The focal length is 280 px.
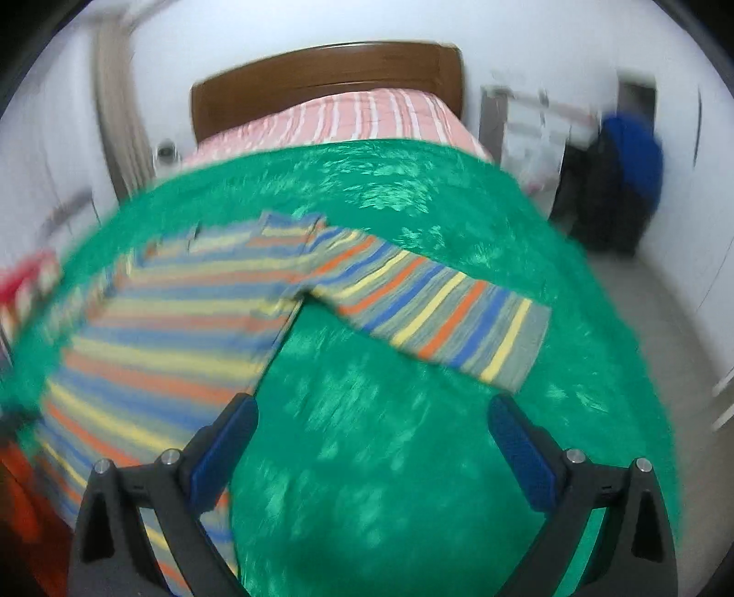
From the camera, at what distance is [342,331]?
25.7 cm

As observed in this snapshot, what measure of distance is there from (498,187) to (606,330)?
17.22 inches

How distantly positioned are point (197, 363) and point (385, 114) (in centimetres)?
140.8

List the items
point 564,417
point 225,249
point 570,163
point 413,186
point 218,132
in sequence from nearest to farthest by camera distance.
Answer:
1. point 564,417
2. point 225,249
3. point 413,186
4. point 570,163
5. point 218,132

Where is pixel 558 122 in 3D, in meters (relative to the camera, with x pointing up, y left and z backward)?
(1.064, -1.037, -1.015)

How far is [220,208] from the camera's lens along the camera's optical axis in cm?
52.3

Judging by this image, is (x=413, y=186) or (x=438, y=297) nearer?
(x=438, y=297)

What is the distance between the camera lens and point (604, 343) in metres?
0.210

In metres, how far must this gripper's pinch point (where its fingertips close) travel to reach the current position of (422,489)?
0.082

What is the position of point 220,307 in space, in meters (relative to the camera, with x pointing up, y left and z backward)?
(0.010, 0.165, -0.281)

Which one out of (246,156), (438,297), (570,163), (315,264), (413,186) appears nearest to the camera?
(438,297)

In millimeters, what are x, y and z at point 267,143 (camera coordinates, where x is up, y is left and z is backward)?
(862, 512, -1148)

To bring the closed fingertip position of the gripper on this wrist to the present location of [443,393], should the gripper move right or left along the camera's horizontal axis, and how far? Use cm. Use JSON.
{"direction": "right", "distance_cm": 5.4}

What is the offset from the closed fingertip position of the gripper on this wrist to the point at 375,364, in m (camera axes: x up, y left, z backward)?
(-0.003, -0.003, -0.100)

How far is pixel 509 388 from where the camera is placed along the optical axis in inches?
7.66

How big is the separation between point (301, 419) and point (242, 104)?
2033mm

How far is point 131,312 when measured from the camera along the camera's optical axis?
0.289 meters

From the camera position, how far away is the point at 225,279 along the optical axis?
0.319 meters

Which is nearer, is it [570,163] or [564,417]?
[564,417]

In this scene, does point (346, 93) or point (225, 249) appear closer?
point (225, 249)

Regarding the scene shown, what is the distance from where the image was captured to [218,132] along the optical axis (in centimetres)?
145.7

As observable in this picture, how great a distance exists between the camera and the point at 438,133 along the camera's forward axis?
105.2 cm

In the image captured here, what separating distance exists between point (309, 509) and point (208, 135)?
222.8cm

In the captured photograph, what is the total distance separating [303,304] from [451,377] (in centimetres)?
16.3

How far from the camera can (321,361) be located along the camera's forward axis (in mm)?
232

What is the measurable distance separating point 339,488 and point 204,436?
0.377 feet

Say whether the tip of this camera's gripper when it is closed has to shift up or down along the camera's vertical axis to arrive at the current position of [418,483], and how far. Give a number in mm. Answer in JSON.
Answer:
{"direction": "down", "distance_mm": 70}
